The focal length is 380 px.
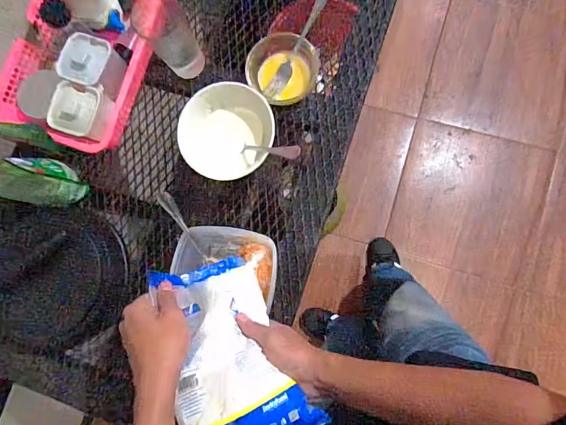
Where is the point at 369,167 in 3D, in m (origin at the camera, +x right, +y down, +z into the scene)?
(0.318, -0.167, 1.405)

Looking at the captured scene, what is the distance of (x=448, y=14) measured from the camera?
4.593 ft

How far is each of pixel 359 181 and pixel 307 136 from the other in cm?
78.2

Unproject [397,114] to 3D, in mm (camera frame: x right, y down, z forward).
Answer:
(421, -358, 1400)

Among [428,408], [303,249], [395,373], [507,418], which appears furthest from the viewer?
[303,249]

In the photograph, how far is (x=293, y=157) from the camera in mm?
647

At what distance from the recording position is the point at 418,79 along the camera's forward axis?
140.3cm

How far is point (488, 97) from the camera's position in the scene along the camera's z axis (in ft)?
4.488

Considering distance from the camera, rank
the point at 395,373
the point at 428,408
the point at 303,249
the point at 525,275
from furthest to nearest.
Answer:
1. the point at 525,275
2. the point at 303,249
3. the point at 395,373
4. the point at 428,408

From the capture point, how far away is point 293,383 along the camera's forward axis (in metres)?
0.443

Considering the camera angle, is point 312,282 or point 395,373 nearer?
point 395,373

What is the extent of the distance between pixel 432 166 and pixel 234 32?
94.1cm

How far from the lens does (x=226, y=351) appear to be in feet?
1.473

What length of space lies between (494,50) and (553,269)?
0.797m

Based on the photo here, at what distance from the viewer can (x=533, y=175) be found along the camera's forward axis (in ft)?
4.364

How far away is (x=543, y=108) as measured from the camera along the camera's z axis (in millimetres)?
1334

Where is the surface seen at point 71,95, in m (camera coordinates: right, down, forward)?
(-0.343, -0.189, 0.619)

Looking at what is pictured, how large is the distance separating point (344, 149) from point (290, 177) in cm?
10.5

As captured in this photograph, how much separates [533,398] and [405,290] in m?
0.558

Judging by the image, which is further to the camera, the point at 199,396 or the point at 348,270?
the point at 348,270

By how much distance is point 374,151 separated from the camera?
1.405 meters

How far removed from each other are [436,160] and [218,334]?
3.793 feet

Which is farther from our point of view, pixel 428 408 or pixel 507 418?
pixel 428 408
